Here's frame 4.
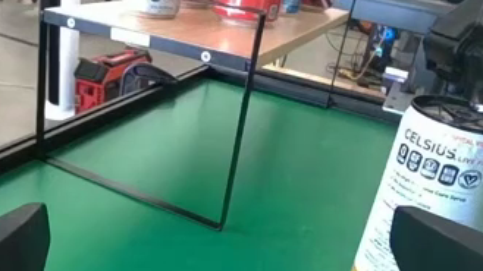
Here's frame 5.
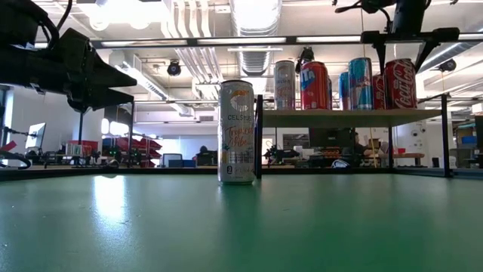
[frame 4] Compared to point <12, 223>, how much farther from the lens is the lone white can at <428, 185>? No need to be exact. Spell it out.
seventeen centimetres
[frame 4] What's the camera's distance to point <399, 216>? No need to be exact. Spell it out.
eleven centimetres
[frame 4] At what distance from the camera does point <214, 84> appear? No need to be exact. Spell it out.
seventy-six centimetres
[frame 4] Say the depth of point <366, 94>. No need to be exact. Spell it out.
seventy-seven centimetres
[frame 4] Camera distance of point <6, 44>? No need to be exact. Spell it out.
three hundred sixty-two centimetres
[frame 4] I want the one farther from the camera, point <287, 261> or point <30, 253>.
point <287, 261>
